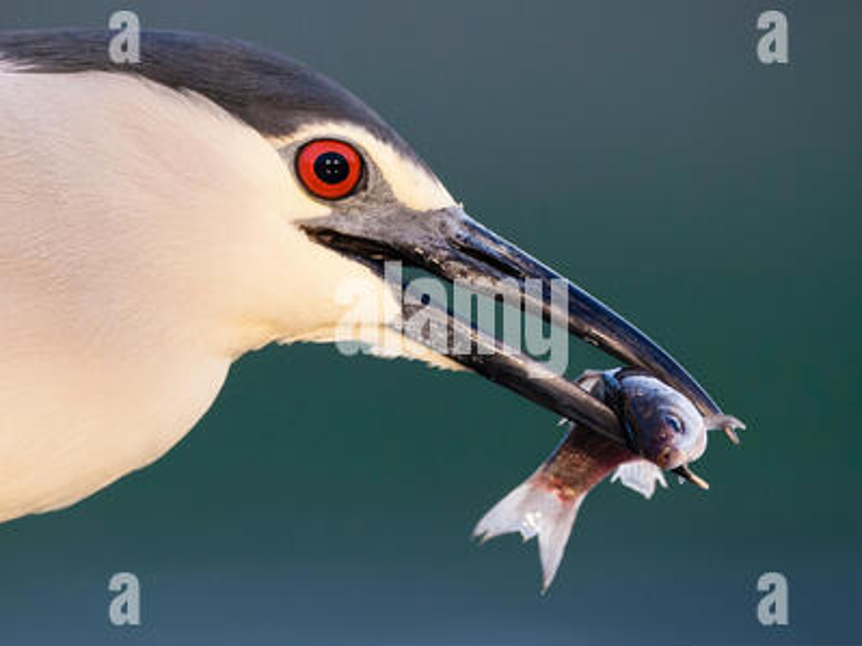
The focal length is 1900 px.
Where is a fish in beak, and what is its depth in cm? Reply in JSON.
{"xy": [601, 456], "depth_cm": 39.0}
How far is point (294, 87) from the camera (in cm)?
34.9
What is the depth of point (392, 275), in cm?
36.2
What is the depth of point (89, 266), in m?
0.33
